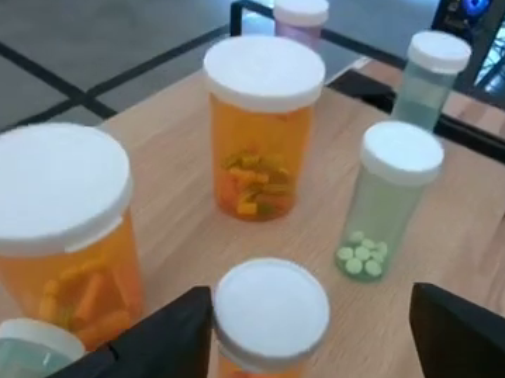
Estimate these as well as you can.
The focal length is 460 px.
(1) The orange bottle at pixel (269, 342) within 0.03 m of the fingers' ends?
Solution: yep
